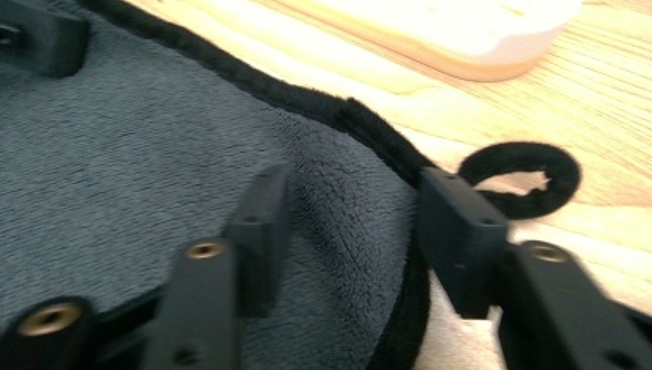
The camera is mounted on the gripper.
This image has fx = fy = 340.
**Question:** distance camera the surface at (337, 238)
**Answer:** 9.3 cm.

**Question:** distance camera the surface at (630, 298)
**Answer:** 10.2 cm.

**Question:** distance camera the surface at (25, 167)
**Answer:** 10.5 cm.

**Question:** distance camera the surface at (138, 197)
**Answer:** 10.0 cm.

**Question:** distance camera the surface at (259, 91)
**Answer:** 12.2 cm.

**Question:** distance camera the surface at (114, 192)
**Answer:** 10.1 cm.

